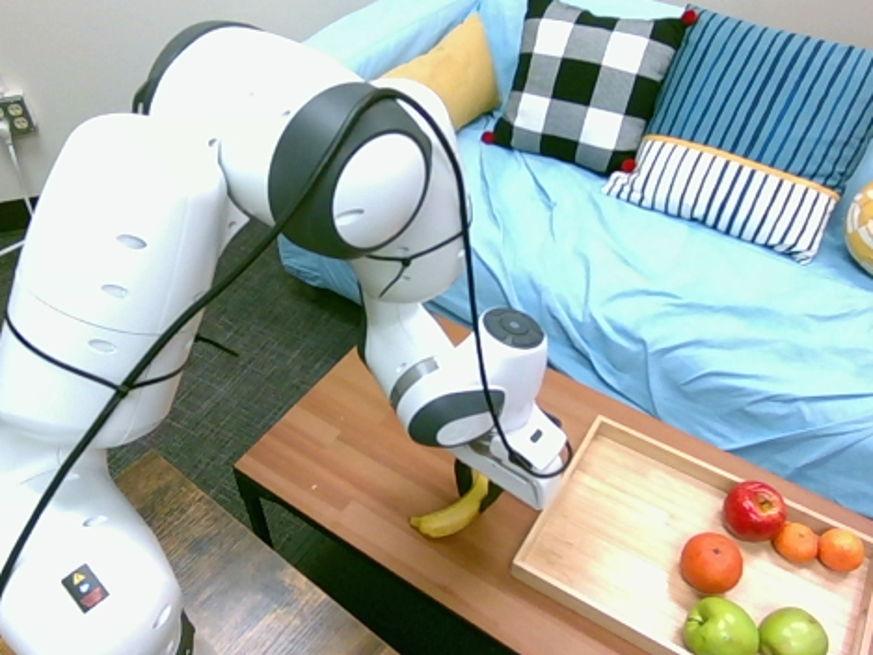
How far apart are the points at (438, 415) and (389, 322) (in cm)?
12.0
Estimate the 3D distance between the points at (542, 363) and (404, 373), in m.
0.151
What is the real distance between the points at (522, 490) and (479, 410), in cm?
20.4
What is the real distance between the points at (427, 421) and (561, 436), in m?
0.204
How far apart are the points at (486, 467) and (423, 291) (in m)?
0.408
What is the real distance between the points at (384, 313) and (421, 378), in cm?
8.1
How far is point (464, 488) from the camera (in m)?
1.041
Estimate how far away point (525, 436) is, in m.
0.883
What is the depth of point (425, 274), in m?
0.605
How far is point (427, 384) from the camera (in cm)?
79.0
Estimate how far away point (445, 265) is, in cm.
60.4
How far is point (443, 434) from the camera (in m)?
0.789
